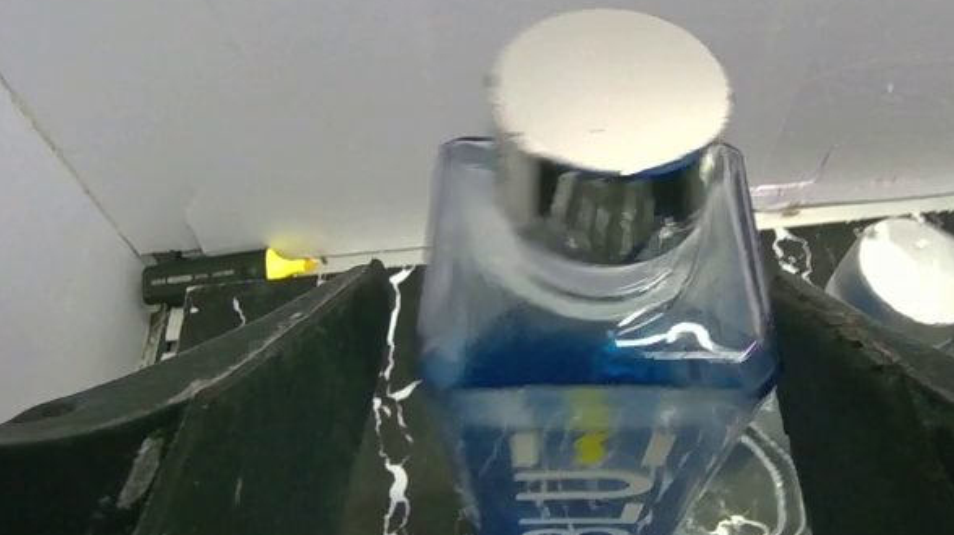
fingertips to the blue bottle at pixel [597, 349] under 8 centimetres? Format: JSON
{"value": true}
